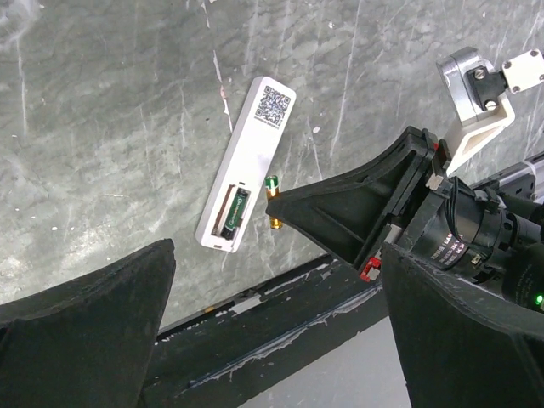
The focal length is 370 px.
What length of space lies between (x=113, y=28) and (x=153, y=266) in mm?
204

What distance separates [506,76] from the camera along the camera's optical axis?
0.626 feet

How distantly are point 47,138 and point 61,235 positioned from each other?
7.1cm

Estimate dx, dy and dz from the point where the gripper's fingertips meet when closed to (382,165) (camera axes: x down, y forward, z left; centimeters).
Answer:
(-4.4, 9.0, -7.2)

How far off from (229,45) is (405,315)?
0.841 ft

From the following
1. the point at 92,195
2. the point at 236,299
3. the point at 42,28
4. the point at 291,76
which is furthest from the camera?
the point at 236,299

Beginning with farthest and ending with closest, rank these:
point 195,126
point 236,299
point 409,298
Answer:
1. point 236,299
2. point 195,126
3. point 409,298

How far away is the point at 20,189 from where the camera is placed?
0.26m

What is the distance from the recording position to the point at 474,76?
201mm

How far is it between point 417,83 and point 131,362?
396 millimetres

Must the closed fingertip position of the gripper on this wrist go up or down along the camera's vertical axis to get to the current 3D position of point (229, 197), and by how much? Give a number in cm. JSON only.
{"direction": "up", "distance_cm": 2.4}

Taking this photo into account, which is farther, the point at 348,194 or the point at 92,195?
the point at 92,195

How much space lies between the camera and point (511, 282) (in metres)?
0.21

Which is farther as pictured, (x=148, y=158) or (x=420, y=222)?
(x=148, y=158)

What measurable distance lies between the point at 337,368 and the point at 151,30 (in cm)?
41.3

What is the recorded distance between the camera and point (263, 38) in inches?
12.12

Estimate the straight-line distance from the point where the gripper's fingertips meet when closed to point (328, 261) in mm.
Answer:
267

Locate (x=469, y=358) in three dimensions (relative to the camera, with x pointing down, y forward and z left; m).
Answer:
(0.032, 0.073, -0.041)

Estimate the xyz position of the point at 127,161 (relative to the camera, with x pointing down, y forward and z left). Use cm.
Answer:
(-3.3, 28.4, 11.0)

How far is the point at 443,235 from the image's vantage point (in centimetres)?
22.9

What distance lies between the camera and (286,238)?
370 mm

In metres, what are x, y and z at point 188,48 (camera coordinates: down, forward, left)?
(-0.119, 0.283, 0.064)

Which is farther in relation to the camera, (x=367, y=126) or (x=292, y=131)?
(x=367, y=126)

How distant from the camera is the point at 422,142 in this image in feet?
0.75

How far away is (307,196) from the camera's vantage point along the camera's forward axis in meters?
0.27

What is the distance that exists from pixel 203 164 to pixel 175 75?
0.07 meters

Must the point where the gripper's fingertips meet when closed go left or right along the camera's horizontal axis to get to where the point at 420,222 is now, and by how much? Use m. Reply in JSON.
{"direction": "right", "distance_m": 0.091}
